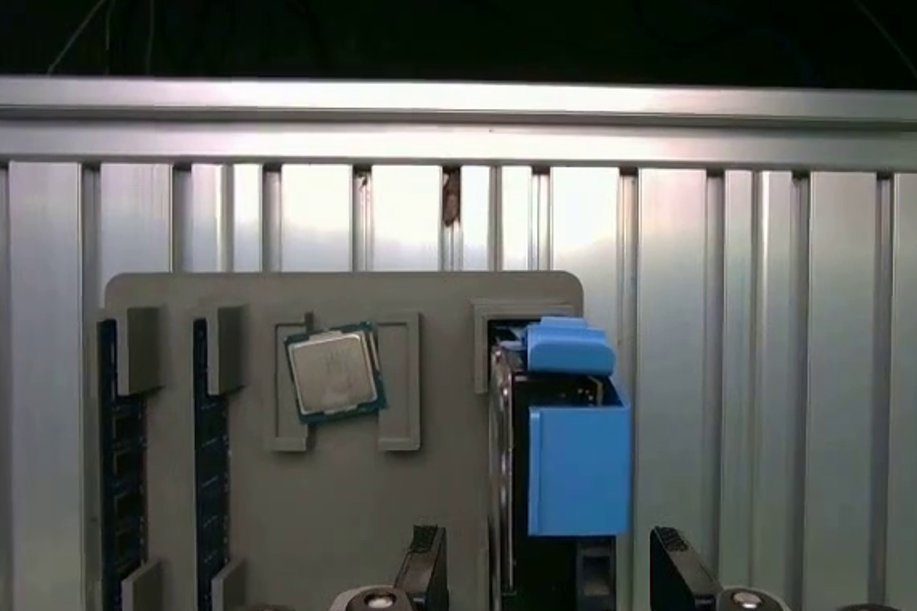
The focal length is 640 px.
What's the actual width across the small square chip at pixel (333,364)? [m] Best guess: 0.04 m.
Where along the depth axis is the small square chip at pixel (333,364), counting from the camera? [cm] 26 cm, roughly.
